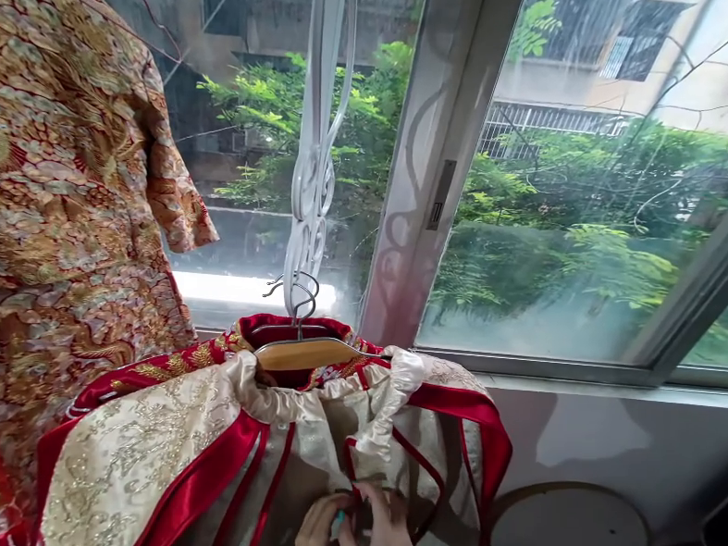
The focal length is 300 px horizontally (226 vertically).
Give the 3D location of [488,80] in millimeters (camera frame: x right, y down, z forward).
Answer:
(221, -457, 561)

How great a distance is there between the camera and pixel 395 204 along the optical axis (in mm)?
650

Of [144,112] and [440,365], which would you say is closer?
[440,365]

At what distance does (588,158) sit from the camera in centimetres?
238.2

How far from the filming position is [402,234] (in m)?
0.678

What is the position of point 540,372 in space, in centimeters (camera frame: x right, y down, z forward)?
(49.4, 37.1, 85.2)

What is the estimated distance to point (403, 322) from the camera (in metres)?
0.769

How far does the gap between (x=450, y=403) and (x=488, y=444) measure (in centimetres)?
11.4

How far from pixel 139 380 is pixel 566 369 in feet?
3.458

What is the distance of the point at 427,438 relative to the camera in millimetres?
334

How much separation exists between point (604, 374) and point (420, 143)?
0.994m

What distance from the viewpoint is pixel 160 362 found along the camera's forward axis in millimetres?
309

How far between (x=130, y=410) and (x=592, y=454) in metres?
1.367

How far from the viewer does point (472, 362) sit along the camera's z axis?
0.877 meters

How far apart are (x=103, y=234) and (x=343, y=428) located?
47.8cm

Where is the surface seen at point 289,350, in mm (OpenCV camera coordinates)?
(-78, 107, 301)

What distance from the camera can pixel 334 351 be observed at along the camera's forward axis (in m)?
0.320

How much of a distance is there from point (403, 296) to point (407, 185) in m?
0.336

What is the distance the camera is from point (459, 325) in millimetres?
808
